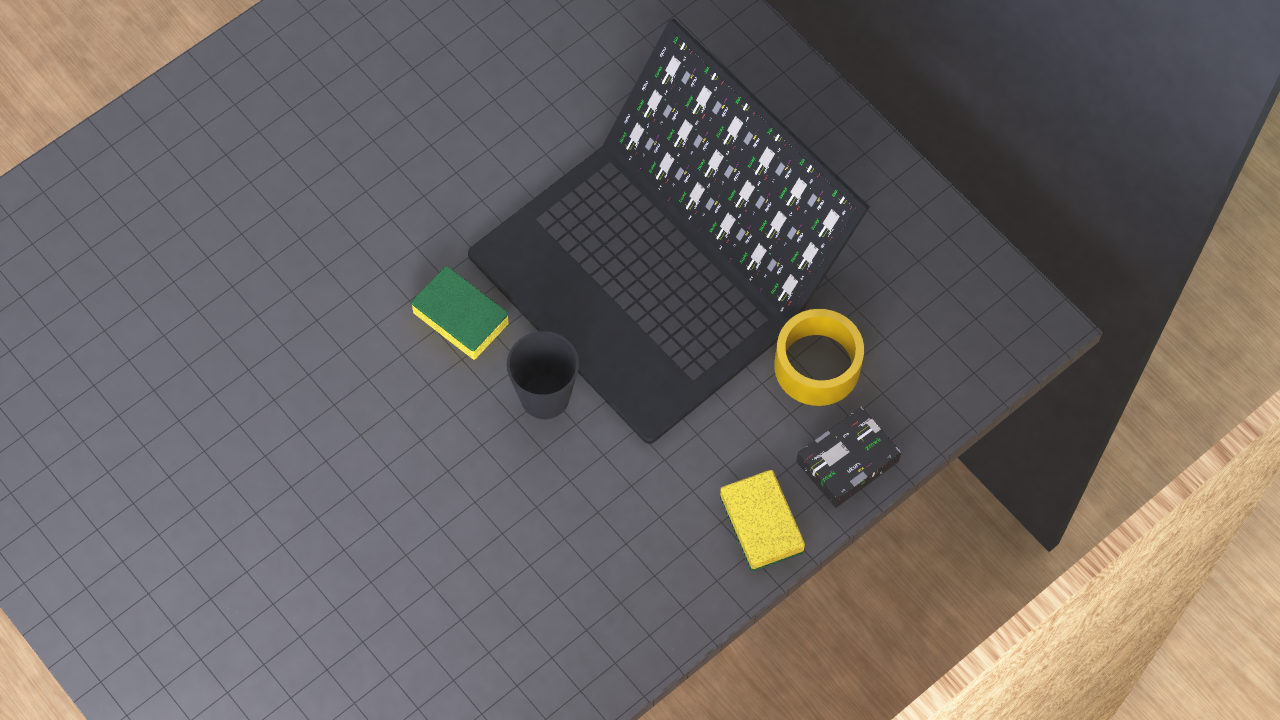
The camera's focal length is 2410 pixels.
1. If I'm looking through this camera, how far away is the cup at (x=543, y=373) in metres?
2.62 m.
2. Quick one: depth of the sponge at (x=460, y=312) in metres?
2.63 m.
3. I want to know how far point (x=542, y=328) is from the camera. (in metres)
2.64 m.
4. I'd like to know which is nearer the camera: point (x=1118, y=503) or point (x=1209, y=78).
Point (x=1209, y=78).
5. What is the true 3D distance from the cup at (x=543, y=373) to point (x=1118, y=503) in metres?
1.23 m.
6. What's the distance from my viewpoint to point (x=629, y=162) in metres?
2.72 m.
